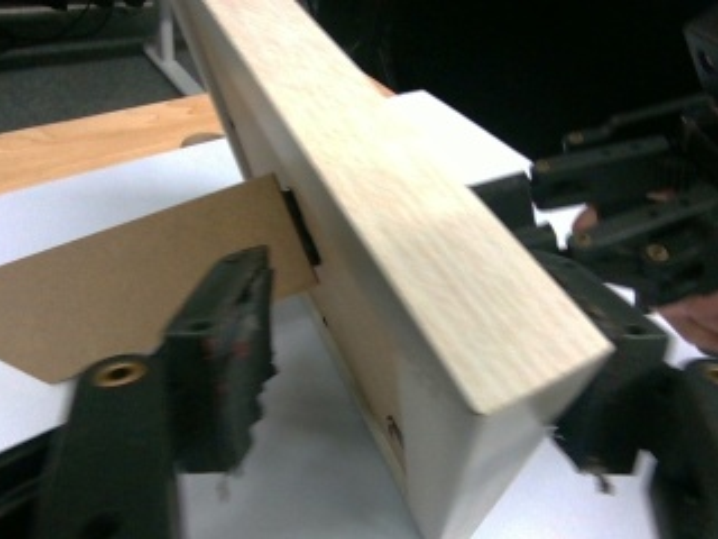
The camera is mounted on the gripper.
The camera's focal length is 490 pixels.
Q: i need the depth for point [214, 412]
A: That's 7.5 centimetres.
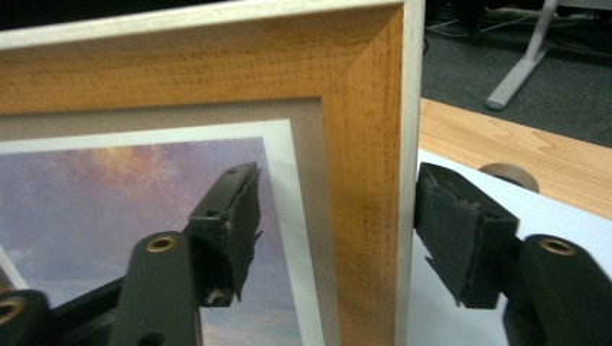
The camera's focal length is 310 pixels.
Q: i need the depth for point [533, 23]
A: That's 148.0 centimetres.
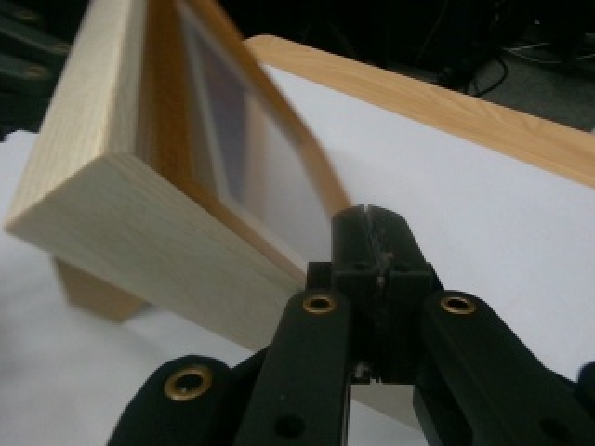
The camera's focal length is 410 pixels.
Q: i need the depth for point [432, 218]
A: That's 28.8 centimetres.
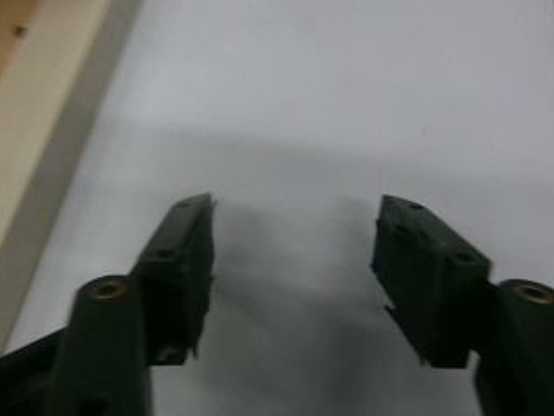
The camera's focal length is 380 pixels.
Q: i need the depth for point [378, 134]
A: That's 13.6 centimetres.
